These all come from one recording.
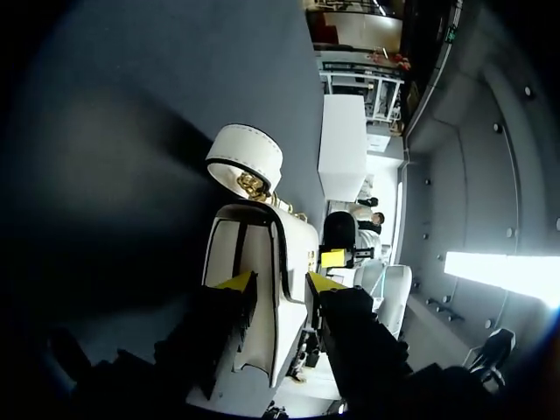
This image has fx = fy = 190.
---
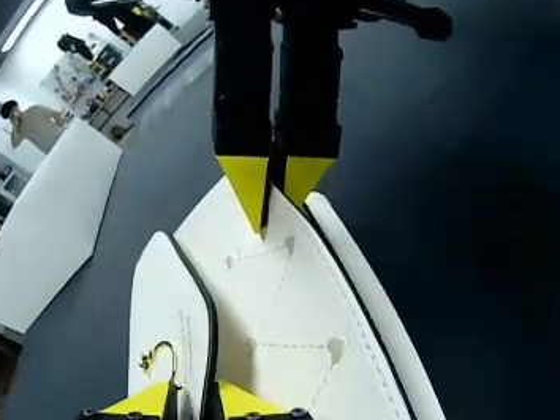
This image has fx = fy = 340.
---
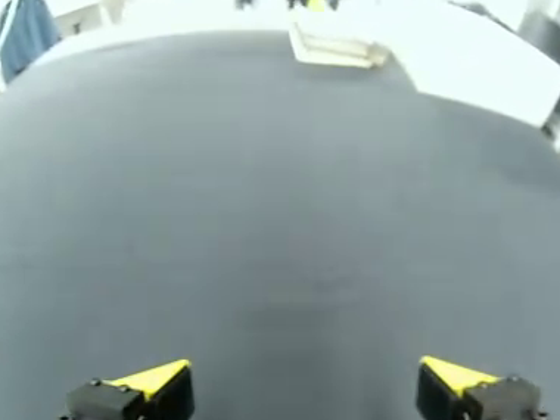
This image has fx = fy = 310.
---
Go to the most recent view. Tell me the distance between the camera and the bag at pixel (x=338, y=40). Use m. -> 0.50
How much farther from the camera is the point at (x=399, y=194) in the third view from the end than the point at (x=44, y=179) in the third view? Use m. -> 4.72
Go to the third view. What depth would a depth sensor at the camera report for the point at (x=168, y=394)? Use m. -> 0.09
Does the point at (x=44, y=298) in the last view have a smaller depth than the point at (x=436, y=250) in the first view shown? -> Yes
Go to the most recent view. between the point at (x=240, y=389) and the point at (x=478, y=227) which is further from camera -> point at (x=478, y=227)
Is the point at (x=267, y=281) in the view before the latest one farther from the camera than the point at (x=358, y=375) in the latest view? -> No
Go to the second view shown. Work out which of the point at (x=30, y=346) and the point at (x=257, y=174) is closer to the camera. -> point at (x=257, y=174)
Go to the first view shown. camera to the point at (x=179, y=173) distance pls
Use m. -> 0.09
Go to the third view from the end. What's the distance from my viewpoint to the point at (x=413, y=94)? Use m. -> 3.11
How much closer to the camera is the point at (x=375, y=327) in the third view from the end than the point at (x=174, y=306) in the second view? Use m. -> 0.09
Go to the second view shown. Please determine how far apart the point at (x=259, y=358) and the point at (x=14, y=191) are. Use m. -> 4.76
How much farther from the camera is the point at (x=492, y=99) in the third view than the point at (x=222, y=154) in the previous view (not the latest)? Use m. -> 0.33
